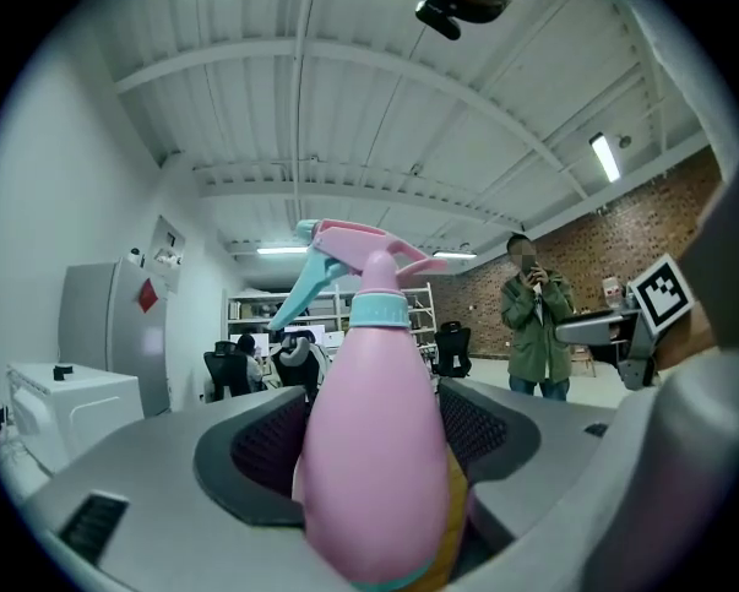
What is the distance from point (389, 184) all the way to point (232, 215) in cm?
228.7

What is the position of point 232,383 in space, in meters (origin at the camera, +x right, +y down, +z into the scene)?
(-1.459, 0.927, 1.603)

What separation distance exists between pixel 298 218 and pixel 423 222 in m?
2.142

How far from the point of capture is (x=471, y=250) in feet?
14.656

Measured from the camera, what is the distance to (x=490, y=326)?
14.192 ft

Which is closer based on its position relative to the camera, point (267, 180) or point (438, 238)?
point (267, 180)

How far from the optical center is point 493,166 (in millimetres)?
1830

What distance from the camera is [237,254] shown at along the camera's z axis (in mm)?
2947

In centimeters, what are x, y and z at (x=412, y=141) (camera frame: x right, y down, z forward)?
(43.8, -159.8, 155.1)

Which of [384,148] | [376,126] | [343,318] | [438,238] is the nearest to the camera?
[376,126]

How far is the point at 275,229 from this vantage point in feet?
9.269

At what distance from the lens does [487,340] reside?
4402 millimetres

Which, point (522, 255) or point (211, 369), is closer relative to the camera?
point (522, 255)

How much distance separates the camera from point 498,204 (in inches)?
103.72

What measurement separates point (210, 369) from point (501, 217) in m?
5.171

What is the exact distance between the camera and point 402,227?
3.268m

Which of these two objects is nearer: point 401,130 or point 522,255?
point 522,255

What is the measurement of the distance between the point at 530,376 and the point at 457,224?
3.202m

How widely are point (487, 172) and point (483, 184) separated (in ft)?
0.847

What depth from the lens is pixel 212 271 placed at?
2230 millimetres

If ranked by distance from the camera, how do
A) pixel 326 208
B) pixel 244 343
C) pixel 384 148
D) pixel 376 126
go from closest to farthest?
pixel 376 126
pixel 384 148
pixel 244 343
pixel 326 208

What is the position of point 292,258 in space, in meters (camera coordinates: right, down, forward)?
(-1.659, -0.816, 3.767)

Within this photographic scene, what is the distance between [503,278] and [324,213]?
14.102ft
